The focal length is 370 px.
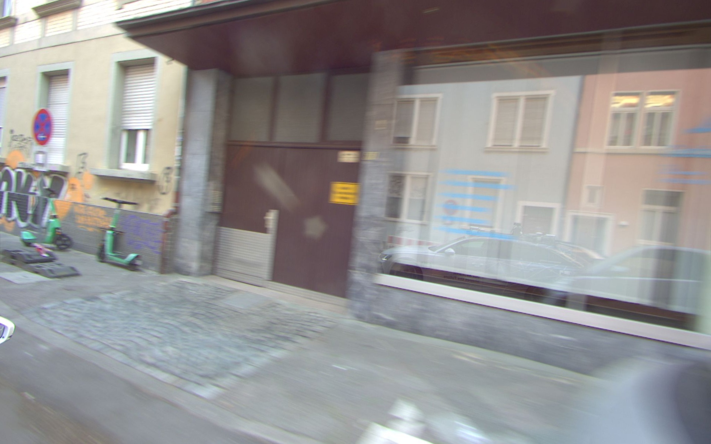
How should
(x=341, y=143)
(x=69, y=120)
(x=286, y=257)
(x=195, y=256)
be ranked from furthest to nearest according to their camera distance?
(x=69, y=120)
(x=195, y=256)
(x=286, y=257)
(x=341, y=143)

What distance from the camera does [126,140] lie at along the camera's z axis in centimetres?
754

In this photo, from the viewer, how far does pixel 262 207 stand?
5.99 m

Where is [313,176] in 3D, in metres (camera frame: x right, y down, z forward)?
(-0.66, -0.82, 5.60)

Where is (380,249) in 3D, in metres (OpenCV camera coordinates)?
(0.31, 0.22, 4.69)

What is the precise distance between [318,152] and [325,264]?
1.63 meters

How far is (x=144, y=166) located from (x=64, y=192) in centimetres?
242

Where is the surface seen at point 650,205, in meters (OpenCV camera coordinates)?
(3.12, -0.27, 3.89)

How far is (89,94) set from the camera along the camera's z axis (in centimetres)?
763

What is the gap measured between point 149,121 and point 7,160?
5132 mm

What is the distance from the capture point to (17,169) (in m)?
8.97

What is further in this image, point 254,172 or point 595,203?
point 254,172

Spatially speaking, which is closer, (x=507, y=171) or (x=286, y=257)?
(x=507, y=171)

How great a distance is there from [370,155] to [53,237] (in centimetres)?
691

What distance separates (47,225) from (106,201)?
4.18ft

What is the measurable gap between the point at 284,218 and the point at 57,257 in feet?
15.1

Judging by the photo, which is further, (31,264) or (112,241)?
(112,241)

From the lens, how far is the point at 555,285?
4.26 metres

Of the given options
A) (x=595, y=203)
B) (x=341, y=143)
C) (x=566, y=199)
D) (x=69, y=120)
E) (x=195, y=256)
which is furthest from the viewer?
(x=69, y=120)

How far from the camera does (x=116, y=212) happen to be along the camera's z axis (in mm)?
6592

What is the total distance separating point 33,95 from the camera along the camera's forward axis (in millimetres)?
8654

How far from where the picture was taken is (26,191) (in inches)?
346

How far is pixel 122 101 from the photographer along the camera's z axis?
7.44m
